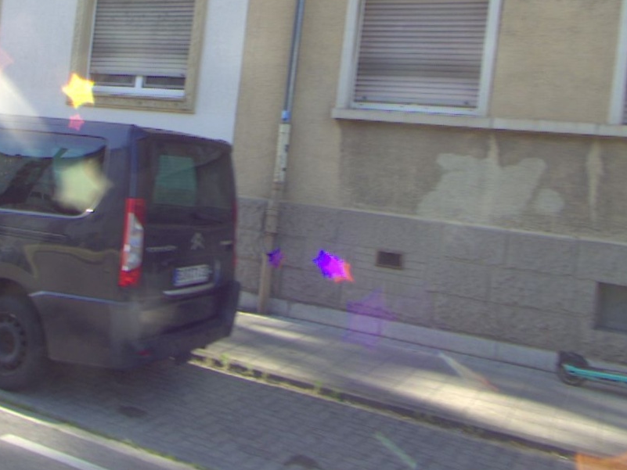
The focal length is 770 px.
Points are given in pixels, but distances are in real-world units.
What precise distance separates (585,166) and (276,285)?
338 centimetres

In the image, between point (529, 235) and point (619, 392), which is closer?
point (619, 392)

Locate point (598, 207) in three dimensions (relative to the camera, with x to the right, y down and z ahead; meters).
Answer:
(2.65, -0.27, 7.97)

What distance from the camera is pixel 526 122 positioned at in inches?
318

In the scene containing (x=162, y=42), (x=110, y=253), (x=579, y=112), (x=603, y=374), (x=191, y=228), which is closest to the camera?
(x=110, y=253)

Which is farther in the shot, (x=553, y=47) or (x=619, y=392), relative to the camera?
(x=553, y=47)

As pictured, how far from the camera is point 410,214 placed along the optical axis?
858 centimetres

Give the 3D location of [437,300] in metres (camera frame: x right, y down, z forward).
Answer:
(1.24, 0.65, 8.40)

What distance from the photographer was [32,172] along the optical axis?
5078 mm

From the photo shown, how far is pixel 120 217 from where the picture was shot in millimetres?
4935

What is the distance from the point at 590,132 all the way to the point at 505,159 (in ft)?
2.62

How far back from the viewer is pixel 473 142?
835cm

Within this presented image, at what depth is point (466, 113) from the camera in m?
8.62

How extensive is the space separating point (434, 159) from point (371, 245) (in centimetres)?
110

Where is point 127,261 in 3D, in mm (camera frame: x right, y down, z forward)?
(-1211, 172, 4944)

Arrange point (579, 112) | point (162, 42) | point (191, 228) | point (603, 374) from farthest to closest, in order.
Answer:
point (162, 42) > point (579, 112) > point (603, 374) > point (191, 228)

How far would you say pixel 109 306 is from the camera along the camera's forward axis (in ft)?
16.0

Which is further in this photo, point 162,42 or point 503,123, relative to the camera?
point 162,42

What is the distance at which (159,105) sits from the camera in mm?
9608

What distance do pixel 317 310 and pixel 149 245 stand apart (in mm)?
3981

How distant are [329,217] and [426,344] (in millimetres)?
1653

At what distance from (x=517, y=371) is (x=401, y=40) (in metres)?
3.58

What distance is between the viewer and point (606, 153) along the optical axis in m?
7.94
